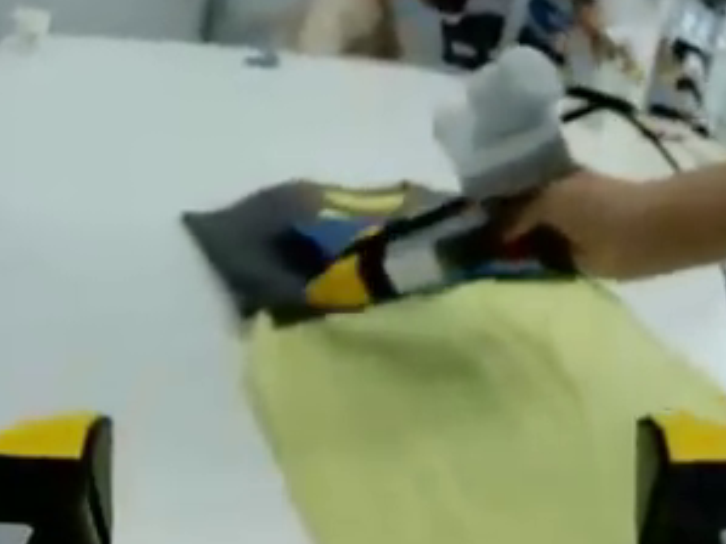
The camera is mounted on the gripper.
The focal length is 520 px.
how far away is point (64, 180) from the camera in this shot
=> around 42.5 centimetres
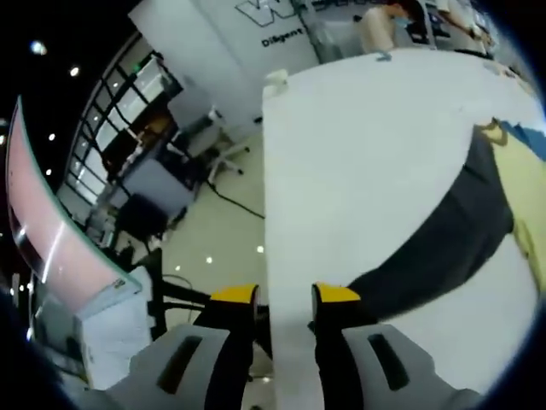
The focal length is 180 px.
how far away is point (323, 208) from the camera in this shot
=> around 20.6 centimetres
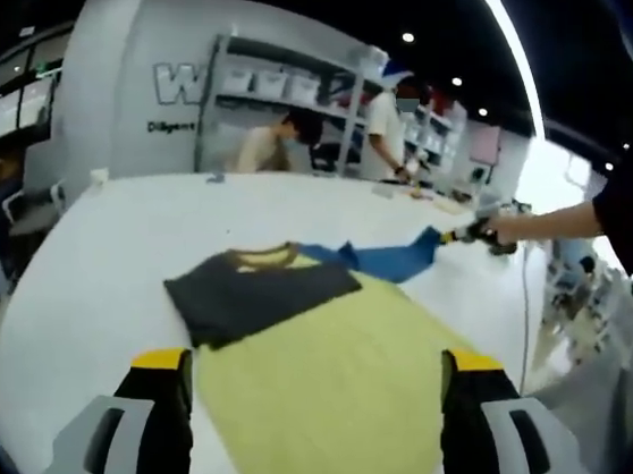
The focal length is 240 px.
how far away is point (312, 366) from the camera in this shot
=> around 24.3 centimetres
